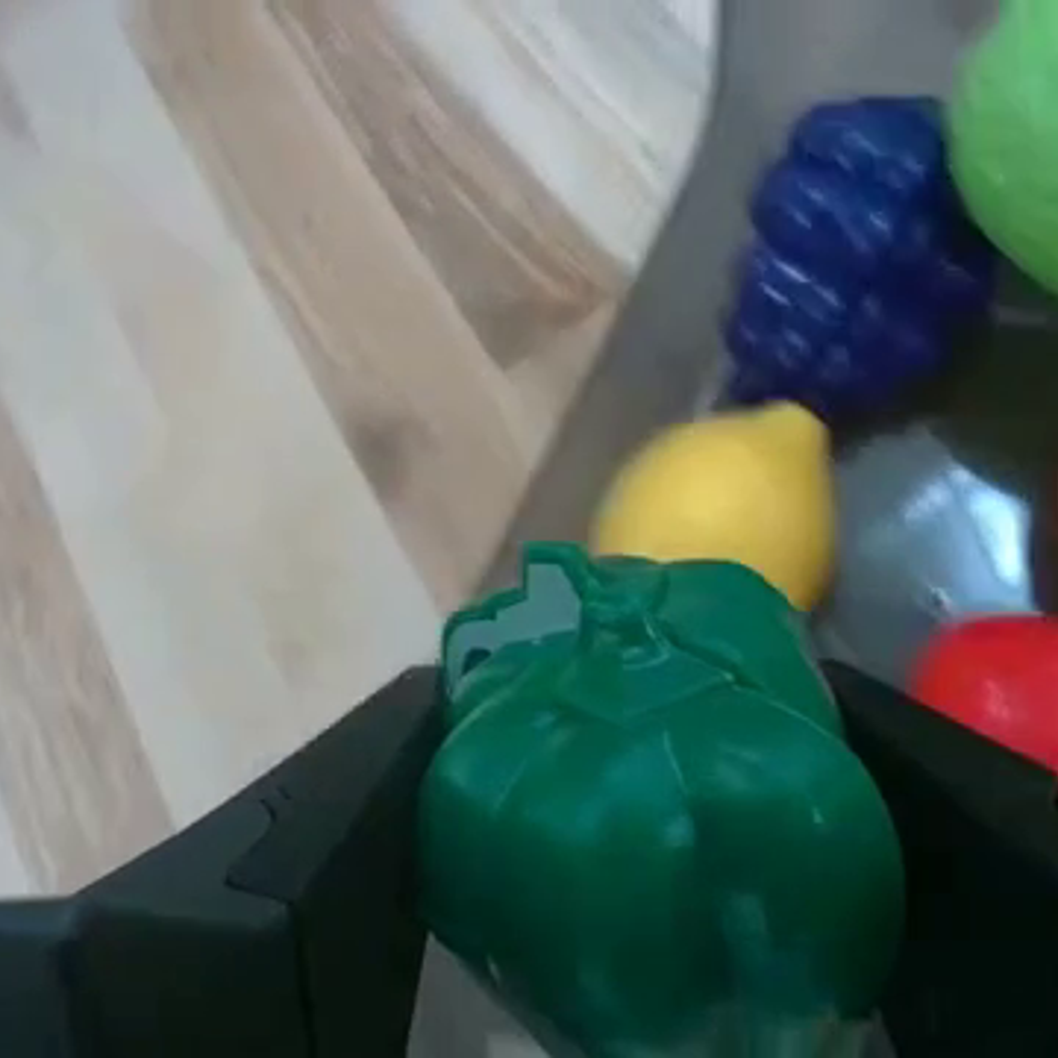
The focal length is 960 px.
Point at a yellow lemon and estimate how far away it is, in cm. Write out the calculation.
Location: (721, 495)
Opposite edges: (630, 461), (832, 515)
Span in the image = √((832 − 630)² + (515 − 461)²) = 209 px
Physical span ≈ 3.7 cm
Distance = focal length × physical span ÷ span in the image = 960 × 3.7 ÷ 209 = 17.0 cm
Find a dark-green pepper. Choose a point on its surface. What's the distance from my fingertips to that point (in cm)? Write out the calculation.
Where the fingertips would meet: at (624, 694), depth ≈ 10.9 cm
Dark-green pepper: at (662, 853), depth ≈ 7.2 cm
Ahead = object depth − fingertip depth = 7.2 − 10.9 = -3.7 cm
Right of the fingertips ≈ -0.1 cm
Down from the fingertips ≈ 0.6 cm
Distance = √(ahead² + right² + down²) = √((-3.7)² + (-0.1)² + 0.6²) = 3.7 cm
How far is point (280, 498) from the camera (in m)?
0.251
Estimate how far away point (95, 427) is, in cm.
27.6
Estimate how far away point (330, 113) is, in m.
0.274
